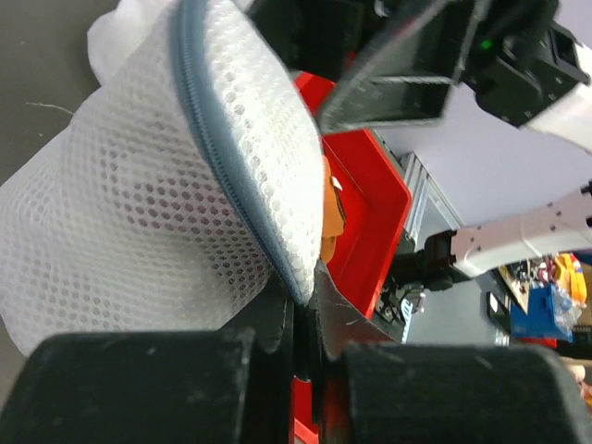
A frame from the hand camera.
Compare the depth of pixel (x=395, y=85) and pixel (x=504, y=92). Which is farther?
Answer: pixel (x=504, y=92)
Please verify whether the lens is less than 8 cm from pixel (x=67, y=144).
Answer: no
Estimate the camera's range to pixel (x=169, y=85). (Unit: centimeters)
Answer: 9.6
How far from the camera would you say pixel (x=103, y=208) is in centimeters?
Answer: 11.9
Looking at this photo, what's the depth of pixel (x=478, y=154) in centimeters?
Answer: 79.3
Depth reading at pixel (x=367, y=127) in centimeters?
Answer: 18.4
